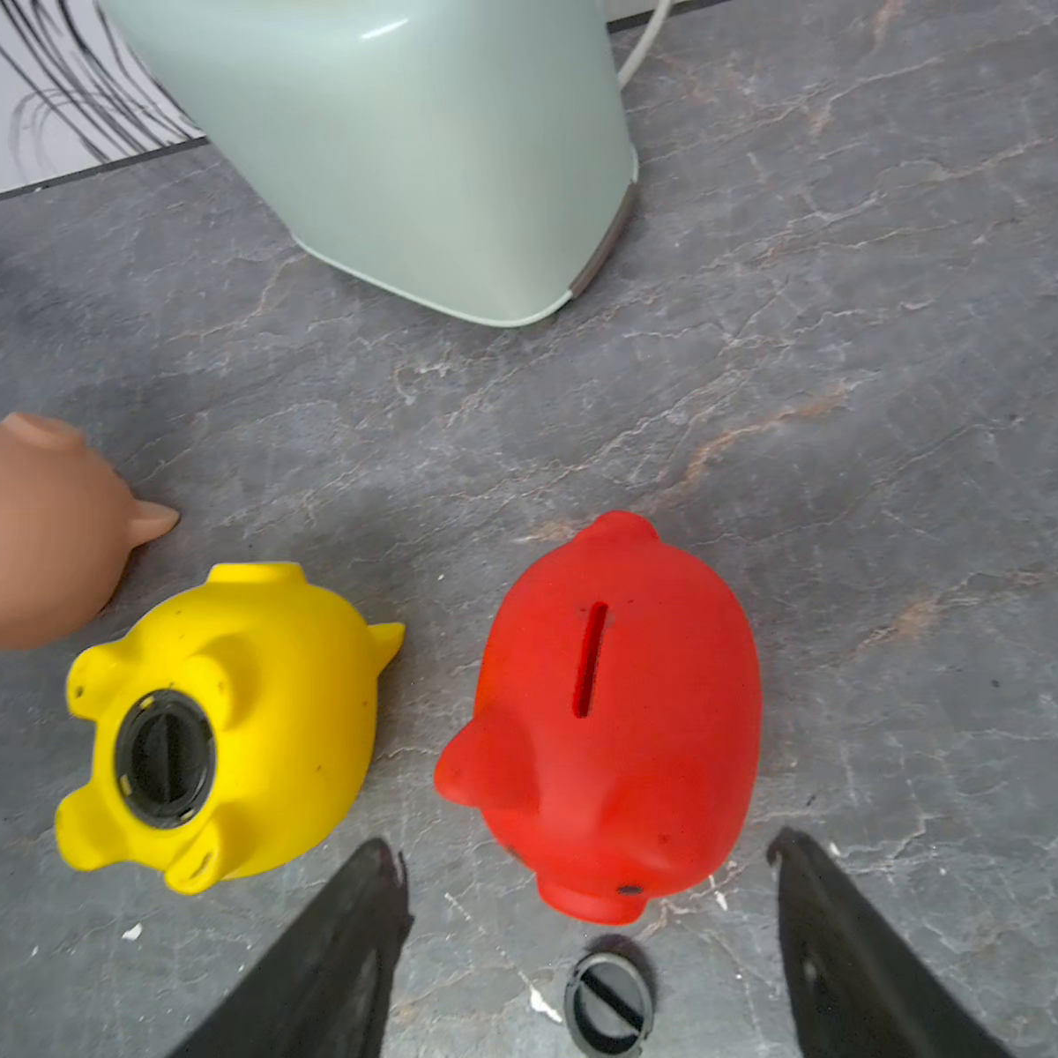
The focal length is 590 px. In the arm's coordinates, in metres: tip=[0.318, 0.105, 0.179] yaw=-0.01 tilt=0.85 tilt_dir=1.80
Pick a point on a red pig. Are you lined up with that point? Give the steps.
Red pig: pixel (604, 758)
Where the gripper would land if it went straight down: (656, 821)
Error right in the image ~ -0.013 m
Error up in the image ~ 0.016 m
Image right, in the arm's axes = (cos(yaw), sin(yaw)) = (cos(-0.01), sin(-0.01)) = (1.000, -0.010)
Image up, in the arm's axes = (-sin(yaw), cos(yaw)) = (0.010, 1.000)
Move = error right * image right + error up * image up = -0.013 * (1.000, -0.010) + 0.016 * (0.010, 1.000) = (-0.013, 0.016) m
Target = tip + move = (0.318, 0.105) + (-0.013, 0.016) = (0.305, 0.121) m
Distance to move = sqrt((-0.013)**2 + 0.016**2) = 0.021 m
Lined up (within 0.02 m)? 0.021 >= 0.02, so no
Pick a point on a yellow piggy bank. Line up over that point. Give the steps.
Yellow piggy bank: pixel (227, 699)
Where the gripper would land if it went straight down: (656, 821)
Error right in the image ~ -0.145 m
Error up in the image ~ 0.033 m
Image right, in the arm's axes = (cos(yaw), sin(yaw)) = (cos(-0.01), sin(-0.01)) = (1.000, -0.010)
Image up, in the arm's axes = (-sin(yaw), cos(yaw)) = (0.010, 1.000)
Move = error right * image right + error up * image up = -0.145 * (1.000, -0.010) + 0.033 * (0.010, 1.000) = (-0.145, 0.034) m
Target = tip + move = (0.318, 0.105) + (-0.145, 0.034) = (0.173, 0.139) m
Distance to move = sqrt((-0.145)**2 + 0.034**2) = 0.149 m
Lined up before the move (within 0.02 m)? 0.149 >= 0.02, so no
